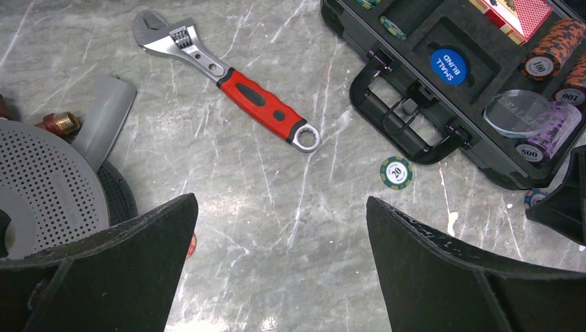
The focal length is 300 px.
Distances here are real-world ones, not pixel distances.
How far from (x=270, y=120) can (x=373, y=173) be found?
0.447 feet

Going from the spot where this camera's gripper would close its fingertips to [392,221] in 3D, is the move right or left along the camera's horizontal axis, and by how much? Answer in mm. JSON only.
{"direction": "right", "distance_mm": 43}

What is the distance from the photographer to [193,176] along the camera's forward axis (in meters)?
0.33

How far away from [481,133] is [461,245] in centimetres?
29.1

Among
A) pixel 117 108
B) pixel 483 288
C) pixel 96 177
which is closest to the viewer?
pixel 483 288

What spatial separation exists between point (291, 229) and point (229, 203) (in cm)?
7.5

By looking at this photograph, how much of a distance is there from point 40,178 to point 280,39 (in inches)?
11.35

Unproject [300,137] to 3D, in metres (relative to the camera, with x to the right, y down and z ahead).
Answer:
(0.009, -0.035, 0.347)

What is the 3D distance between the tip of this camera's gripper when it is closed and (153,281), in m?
0.07

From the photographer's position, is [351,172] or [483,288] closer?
[483,288]

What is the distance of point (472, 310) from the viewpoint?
0.06 meters

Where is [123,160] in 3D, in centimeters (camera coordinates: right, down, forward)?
(-18.4, -0.8, 32.3)

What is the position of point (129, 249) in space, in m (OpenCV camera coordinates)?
(-0.049, 0.024, 0.089)

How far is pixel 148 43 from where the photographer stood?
13.21 inches

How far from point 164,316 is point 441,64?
373mm

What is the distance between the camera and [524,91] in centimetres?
33.7

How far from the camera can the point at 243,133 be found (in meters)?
0.34

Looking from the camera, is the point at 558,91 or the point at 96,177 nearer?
the point at 96,177

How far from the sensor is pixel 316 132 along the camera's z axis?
34.5 cm

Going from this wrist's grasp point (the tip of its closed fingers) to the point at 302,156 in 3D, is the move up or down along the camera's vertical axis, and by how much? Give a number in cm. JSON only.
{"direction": "up", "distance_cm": 3.1}

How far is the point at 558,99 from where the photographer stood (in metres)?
0.34

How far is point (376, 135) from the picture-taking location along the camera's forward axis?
0.36m

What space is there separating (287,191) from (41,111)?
28.3cm

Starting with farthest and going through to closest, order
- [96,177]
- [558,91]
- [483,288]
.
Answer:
[558,91] → [96,177] → [483,288]

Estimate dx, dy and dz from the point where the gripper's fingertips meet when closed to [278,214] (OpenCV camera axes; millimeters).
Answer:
(-9, 34, 184)

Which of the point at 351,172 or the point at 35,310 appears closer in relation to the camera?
the point at 35,310

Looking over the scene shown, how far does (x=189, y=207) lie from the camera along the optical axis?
5.54 inches
